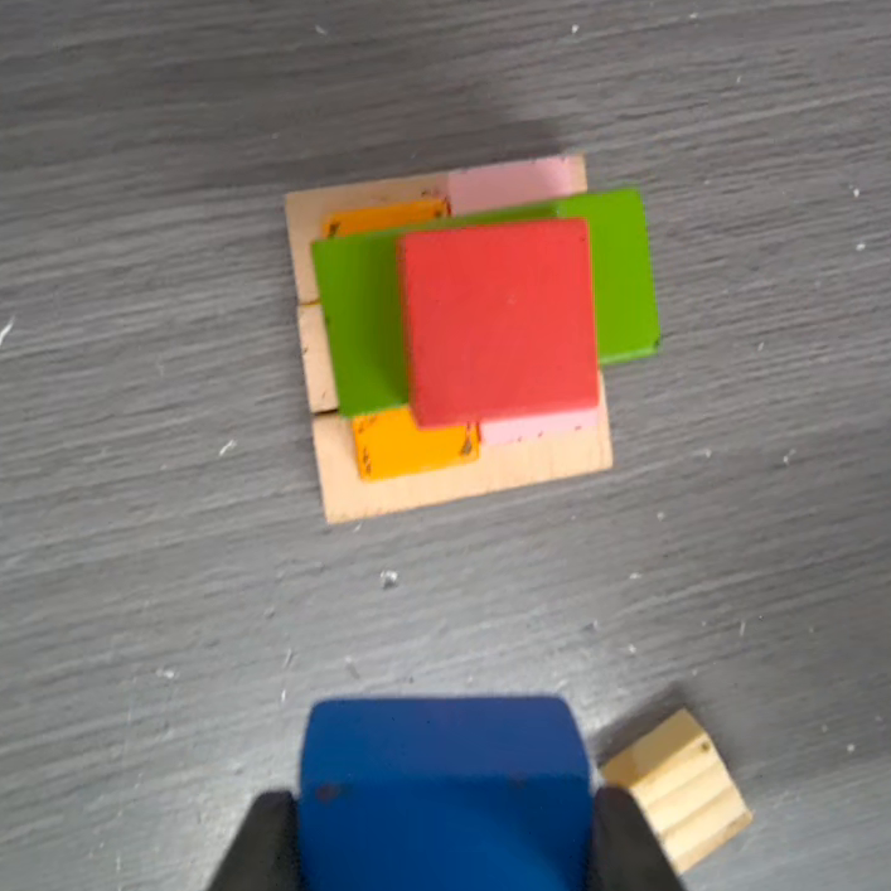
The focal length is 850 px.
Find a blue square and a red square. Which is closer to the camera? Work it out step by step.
Blue square: pixel (444, 792), depth ≈ 8.2 cm
Red square: pixel (494, 287), depth ≈ 13.5 cm
Comparison: 8.2 < 13.5
Closer: blue square
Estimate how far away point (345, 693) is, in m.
0.226
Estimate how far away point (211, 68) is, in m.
0.209
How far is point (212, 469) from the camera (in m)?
0.217
